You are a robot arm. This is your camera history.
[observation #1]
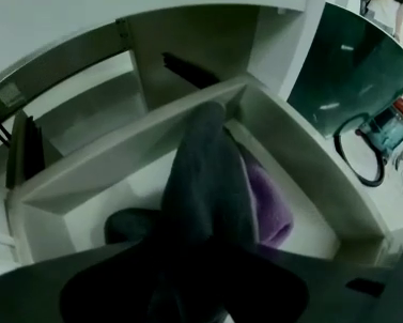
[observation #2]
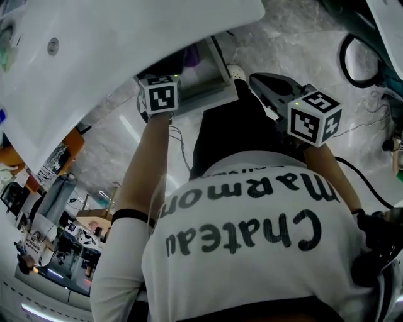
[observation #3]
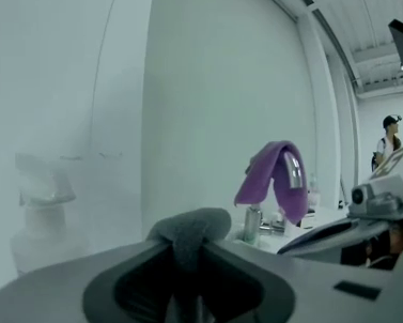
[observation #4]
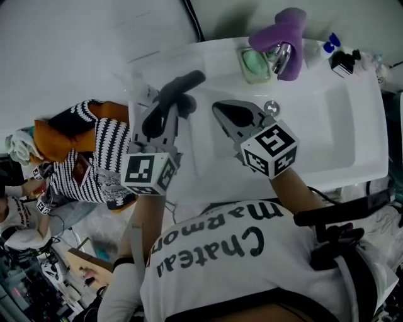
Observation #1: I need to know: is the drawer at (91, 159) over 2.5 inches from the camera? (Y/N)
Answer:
Y
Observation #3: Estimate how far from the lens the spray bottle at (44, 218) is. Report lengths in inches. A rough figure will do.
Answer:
The camera is separated from the spray bottle at (44, 218) by 8 inches.
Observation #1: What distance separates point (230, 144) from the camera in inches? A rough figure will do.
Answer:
Seen from the camera, point (230, 144) lies at a depth of 5 inches.
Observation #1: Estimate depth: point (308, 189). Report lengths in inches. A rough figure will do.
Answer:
The estimated depth of point (308, 189) from the camera is 6 inches.
